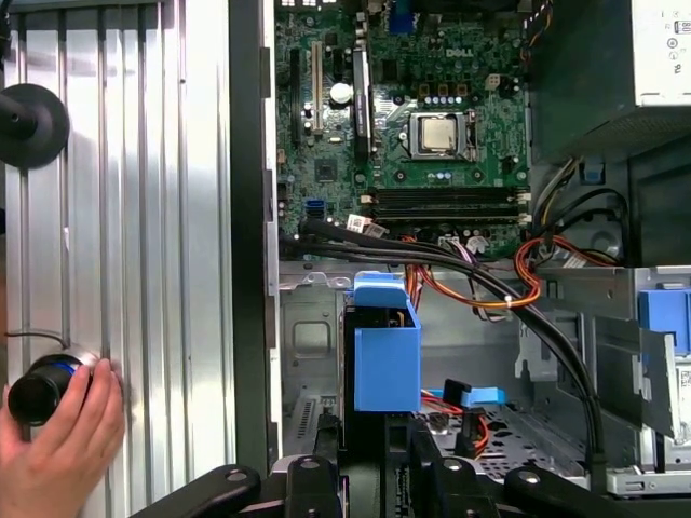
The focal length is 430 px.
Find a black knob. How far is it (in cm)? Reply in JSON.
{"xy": [37, 393], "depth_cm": 37.1}
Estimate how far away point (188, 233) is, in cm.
42.6
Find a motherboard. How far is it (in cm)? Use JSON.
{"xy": [402, 101], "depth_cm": 41.3}
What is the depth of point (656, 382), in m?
0.25
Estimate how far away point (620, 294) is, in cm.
28.3
